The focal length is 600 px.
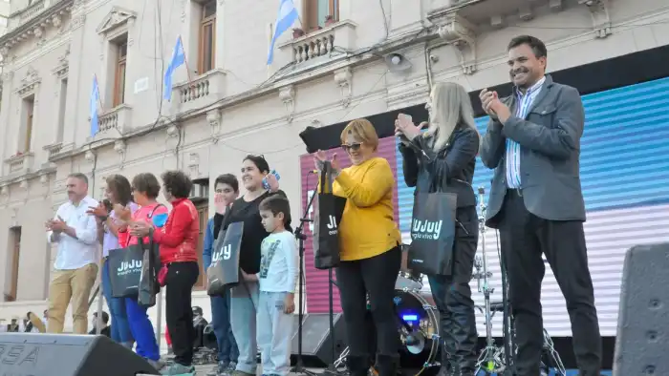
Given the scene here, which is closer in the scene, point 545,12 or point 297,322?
point 297,322

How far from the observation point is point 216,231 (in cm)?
519

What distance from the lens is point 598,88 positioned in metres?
6.16

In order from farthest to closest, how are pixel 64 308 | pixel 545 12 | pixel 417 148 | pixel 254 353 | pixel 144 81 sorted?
pixel 144 81
pixel 545 12
pixel 64 308
pixel 254 353
pixel 417 148

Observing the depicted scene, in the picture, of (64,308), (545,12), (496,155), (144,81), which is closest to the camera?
(496,155)

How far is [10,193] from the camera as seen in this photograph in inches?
691

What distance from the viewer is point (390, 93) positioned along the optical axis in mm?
8617

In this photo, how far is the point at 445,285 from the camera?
3.31m

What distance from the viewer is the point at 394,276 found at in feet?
11.4

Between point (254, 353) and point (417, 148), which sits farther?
point (254, 353)

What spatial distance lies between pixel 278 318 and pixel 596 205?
12.9 ft

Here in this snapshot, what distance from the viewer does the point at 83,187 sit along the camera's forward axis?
19.3 feet

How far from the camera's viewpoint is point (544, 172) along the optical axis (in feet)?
8.77

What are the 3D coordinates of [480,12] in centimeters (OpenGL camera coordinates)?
(183, 220, -757)

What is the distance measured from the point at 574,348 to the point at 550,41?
5517 millimetres

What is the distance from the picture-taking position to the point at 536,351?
8.59ft

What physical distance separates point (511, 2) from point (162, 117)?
300 inches

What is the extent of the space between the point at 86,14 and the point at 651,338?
53.9 feet

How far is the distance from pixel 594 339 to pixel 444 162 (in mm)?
1306

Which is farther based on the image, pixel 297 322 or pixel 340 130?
pixel 340 130

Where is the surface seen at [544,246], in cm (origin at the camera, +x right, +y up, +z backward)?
(92, -26, -266)

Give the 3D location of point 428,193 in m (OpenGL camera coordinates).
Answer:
(0.53, -0.03, -3.41)

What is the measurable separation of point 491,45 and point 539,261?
5.54 metres
